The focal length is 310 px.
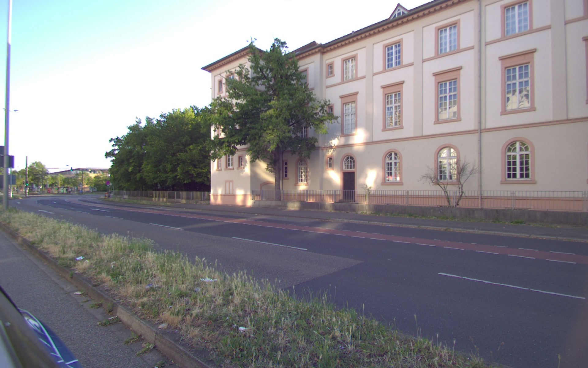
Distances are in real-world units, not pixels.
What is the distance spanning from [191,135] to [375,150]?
905 inches

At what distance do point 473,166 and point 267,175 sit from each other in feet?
50.5

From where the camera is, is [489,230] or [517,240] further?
[489,230]

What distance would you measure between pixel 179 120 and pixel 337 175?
20377 millimetres

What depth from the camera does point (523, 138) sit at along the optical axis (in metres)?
16.4

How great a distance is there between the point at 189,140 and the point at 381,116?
21223 mm

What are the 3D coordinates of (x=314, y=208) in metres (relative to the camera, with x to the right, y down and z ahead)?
(1.72, 1.69, 20.57)

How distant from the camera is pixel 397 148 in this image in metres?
21.0

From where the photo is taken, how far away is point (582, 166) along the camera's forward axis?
14.8 m

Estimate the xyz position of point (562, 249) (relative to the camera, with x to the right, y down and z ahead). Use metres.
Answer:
(7.29, 1.73, 8.17)

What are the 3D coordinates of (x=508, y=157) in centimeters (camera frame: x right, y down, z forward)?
(1225, -137, 1708)

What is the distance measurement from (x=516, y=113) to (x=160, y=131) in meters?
32.7

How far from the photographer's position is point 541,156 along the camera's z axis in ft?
52.0

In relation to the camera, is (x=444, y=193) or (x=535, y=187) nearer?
(x=535, y=187)

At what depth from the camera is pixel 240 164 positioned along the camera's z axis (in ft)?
86.4

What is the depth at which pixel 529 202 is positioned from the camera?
53.0ft

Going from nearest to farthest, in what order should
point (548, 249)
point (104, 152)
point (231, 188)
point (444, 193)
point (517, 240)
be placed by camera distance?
point (548, 249), point (517, 240), point (444, 193), point (231, 188), point (104, 152)

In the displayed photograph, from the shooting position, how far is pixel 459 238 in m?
10.1

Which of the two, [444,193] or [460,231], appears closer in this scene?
[460,231]

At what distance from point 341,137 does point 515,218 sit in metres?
13.4

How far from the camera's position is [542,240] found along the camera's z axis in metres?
9.61

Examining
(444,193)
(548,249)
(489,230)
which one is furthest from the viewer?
(444,193)

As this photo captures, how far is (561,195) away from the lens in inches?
603
